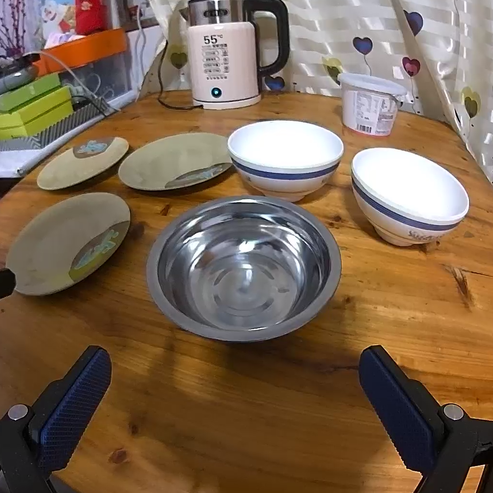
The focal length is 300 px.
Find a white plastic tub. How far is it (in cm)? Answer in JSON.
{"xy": [371, 99], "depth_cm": 36.3}
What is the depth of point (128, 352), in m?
0.192
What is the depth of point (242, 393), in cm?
16.8
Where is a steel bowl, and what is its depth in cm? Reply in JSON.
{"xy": [242, 268], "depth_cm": 23.4}
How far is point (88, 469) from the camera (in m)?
0.134
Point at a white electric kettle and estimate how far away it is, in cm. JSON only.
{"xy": [223, 46], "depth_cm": 43.4}
